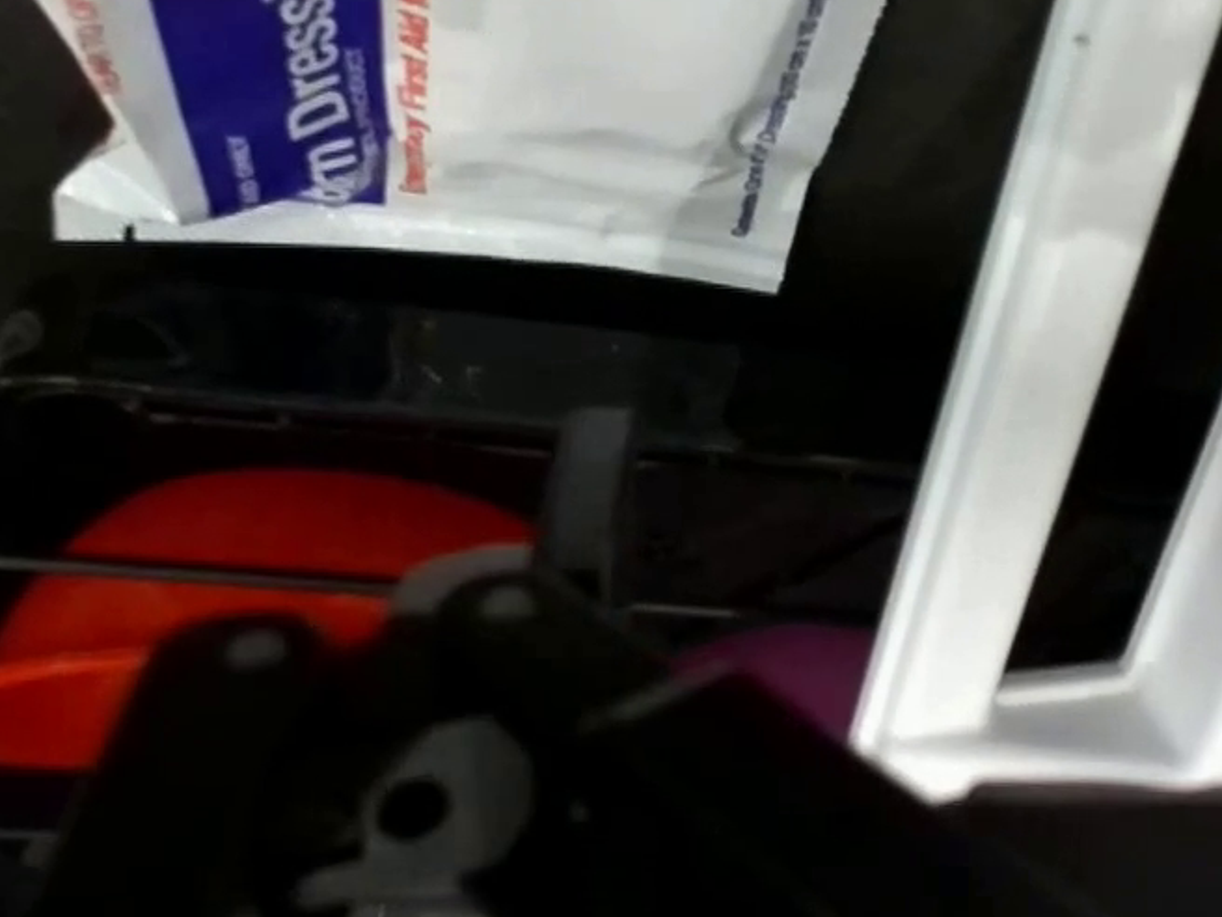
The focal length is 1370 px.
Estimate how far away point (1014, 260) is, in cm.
17.0
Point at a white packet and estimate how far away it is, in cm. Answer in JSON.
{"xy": [466, 28], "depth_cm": 23.0}
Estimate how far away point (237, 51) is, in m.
0.215
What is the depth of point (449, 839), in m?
0.114
